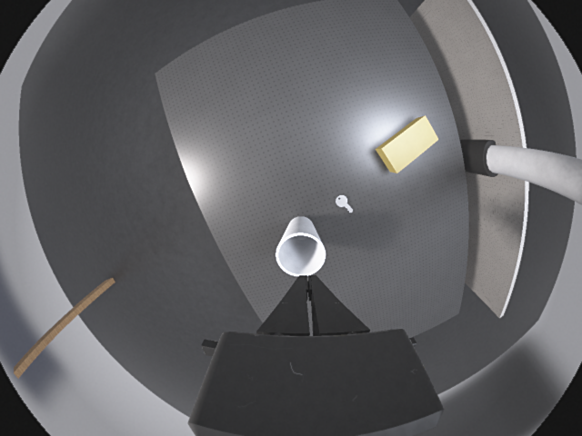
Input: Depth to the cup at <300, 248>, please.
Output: Roughly 35.3 centimetres
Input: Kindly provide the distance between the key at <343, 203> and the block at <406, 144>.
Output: Roughly 15.8 centimetres
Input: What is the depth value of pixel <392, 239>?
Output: Roughly 37.8 centimetres
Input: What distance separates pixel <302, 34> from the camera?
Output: Roughly 26.7 centimetres
